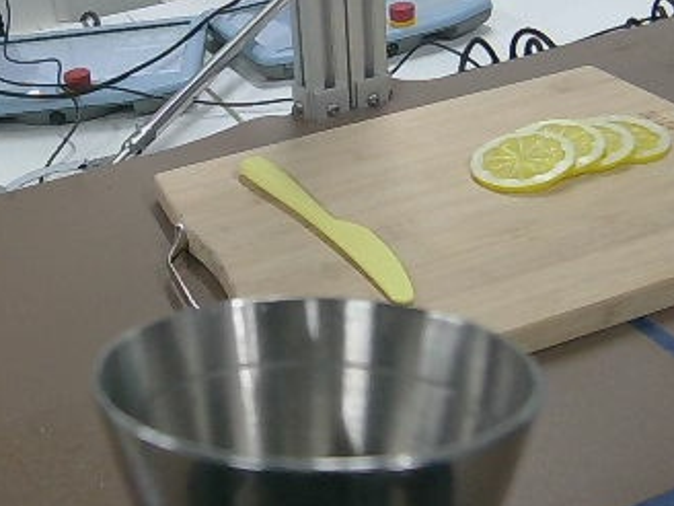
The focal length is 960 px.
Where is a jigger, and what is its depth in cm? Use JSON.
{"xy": [272, 408], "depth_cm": 20.1}
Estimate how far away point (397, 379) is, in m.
0.200
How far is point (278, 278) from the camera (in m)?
0.482
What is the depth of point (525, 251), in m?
0.480
